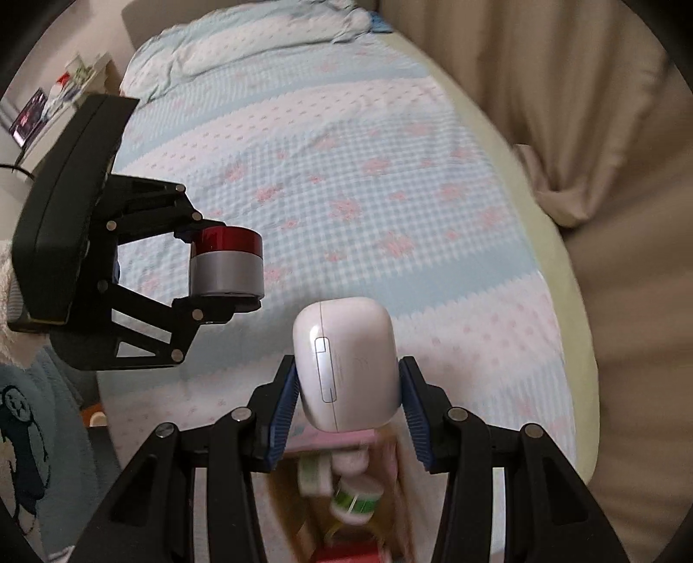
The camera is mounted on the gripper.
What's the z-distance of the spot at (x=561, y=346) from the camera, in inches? 14.9in.
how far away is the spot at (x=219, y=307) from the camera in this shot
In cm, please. 12.8cm.
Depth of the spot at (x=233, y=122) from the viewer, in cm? 49.0cm.
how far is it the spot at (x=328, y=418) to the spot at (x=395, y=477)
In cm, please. 34.1cm.
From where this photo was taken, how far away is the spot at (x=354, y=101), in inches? 20.0in.
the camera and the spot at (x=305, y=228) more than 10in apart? Yes.
